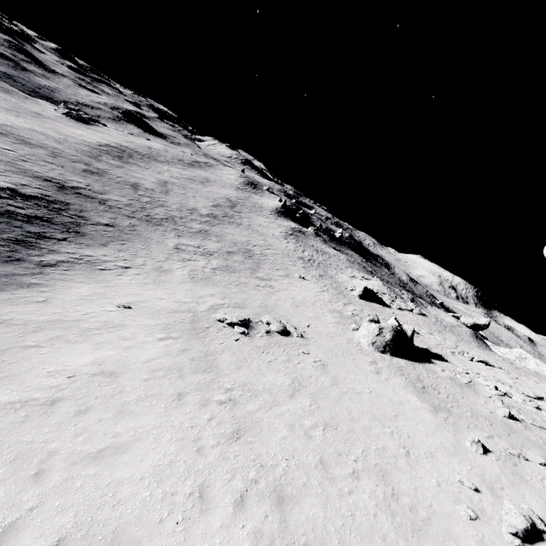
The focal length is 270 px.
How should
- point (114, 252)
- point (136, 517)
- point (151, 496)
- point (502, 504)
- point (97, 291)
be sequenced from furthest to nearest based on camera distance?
point (114, 252)
point (97, 291)
point (502, 504)
point (151, 496)
point (136, 517)

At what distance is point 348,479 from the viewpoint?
30.2ft

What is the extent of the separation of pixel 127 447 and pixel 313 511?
5906 millimetres

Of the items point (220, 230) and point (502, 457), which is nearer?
point (502, 457)

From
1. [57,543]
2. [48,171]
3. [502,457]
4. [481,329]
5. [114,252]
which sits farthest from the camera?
[481,329]

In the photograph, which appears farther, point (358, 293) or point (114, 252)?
point (358, 293)

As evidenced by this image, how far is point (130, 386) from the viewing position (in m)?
11.2

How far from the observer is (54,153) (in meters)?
44.9

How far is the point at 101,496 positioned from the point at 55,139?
229 feet

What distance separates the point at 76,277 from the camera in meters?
19.7

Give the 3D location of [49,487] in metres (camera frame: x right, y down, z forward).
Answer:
(-5.66, 5.45, 6.93)

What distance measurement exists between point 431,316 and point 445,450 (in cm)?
3964

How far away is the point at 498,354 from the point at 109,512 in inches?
2004

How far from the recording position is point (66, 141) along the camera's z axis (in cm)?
5834

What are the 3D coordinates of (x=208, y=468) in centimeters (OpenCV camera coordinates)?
(-199, 605, 843)

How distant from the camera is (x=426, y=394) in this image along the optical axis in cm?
1670

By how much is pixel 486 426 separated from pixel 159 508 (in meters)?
16.2

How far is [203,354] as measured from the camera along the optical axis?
15023mm

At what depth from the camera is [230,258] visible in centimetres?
4262

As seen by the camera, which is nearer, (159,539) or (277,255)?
(159,539)

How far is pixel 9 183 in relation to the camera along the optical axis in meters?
27.1

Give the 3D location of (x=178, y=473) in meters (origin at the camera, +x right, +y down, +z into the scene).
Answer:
(-2.78, 5.93, 8.06)

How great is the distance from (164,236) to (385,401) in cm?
3324
